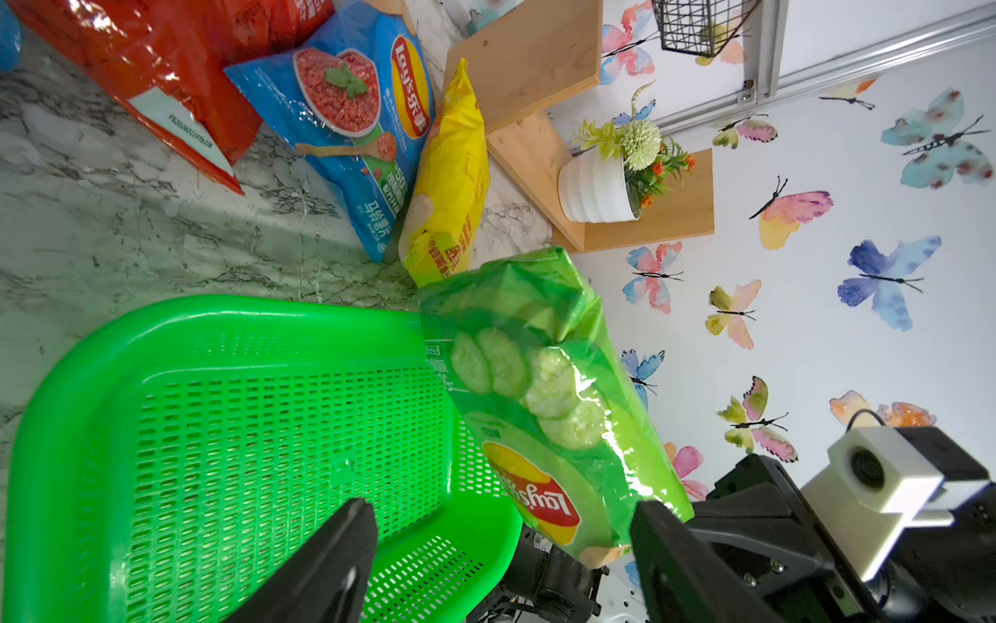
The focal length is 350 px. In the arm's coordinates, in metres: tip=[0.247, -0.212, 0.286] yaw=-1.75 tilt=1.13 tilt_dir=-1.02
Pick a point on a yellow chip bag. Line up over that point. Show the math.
Yellow chip bag: at (454, 174)
Where the gripper would land: (175, 439)
Error right in the picture ~ 0.147 m
Error up in the picture ~ 0.220 m
Picture right, in the arm's axes = (cos(yaw), sin(yaw)) = (cos(-1.75), sin(-1.75)) = (-0.178, -0.984)
Picture up, in the arm's axes = (-sin(yaw), cos(yaw)) = (0.984, -0.178)
Move = error right * picture right + error up * picture up = 0.147 * (-0.178, -0.984) + 0.220 * (0.984, -0.178) = (0.190, -0.184) m
Target = tip + move = (0.247, -0.212) + (0.190, -0.184) = (0.437, -0.396) m
Distance to move = sqrt(0.190**2 + (-0.184)**2) = 0.264 m
Lined up already (within 0.02 m)? 0.264 >= 0.02, so no
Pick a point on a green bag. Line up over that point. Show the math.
Green bag: at (520, 351)
Where the gripper would land: (175, 439)
Error right in the picture ~ 0.049 m
Error up in the picture ~ 0.045 m
Picture right, in the arm's axes = (cos(yaw), sin(yaw)) = (cos(-1.75), sin(-1.75)) = (-0.178, -0.984)
Picture up, in the arm's axes = (-sin(yaw), cos(yaw)) = (0.984, -0.178)
Move = error right * picture right + error up * picture up = 0.049 * (-0.178, -0.984) + 0.045 * (0.984, -0.178) = (0.036, -0.056) m
Target = tip + move = (0.247, -0.212) + (0.036, -0.056) = (0.283, -0.268) m
Distance to move = sqrt(0.036**2 + (-0.056)**2) = 0.067 m
Lined up already (within 0.02 m)? 0.067 >= 0.02, so no
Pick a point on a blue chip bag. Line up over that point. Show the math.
Blue chip bag: at (340, 94)
Where the gripper would land: (175, 439)
Error right in the picture ~ 0.039 m
Error up in the picture ~ 0.231 m
Picture right, in the arm's axes = (cos(yaw), sin(yaw)) = (cos(-1.75), sin(-1.75)) = (-0.178, -0.984)
Picture up, in the arm's axes = (-sin(yaw), cos(yaw)) = (0.984, -0.178)
Move = error right * picture right + error up * picture up = 0.039 * (-0.178, -0.984) + 0.231 * (0.984, -0.178) = (0.220, -0.079) m
Target = tip + move = (0.247, -0.212) + (0.220, -0.079) = (0.467, -0.291) m
Distance to move = sqrt(0.220**2 + (-0.079)**2) = 0.234 m
Lined up already (within 0.02 m)? 0.234 >= 0.02, so no
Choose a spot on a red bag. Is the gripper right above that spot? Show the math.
Red bag: at (153, 50)
Where the gripper would land: (175, 439)
Error right in the picture ~ -0.053 m
Error up in the picture ~ 0.198 m
Picture right, in the arm's axes = (cos(yaw), sin(yaw)) = (cos(-1.75), sin(-1.75)) = (-0.178, -0.984)
Picture up, in the arm's axes = (-sin(yaw), cos(yaw)) = (0.984, -0.178)
Move = error right * picture right + error up * picture up = -0.053 * (-0.178, -0.984) + 0.198 * (0.984, -0.178) = (0.204, 0.017) m
Target = tip + move = (0.247, -0.212) + (0.204, 0.017) = (0.451, -0.195) m
Distance to move = sqrt(0.204**2 + 0.017**2) = 0.205 m
Lined up (within 0.02 m)? 0.205 >= 0.02, so no
